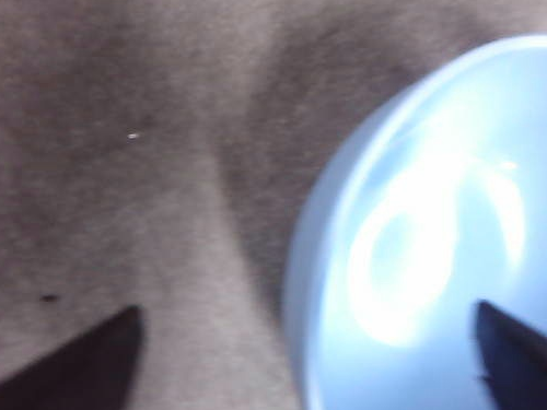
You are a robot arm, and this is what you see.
Give the depth of the bowl at (521, 176) relative to the camera. [centimetres] Round it. Just the number.
17

I need to know if the point at (53, 42) is closer than 30 centimeters to the camera.
yep

Would the point at (430, 185) be more than 25 centimeters from the camera in this shot?
nope

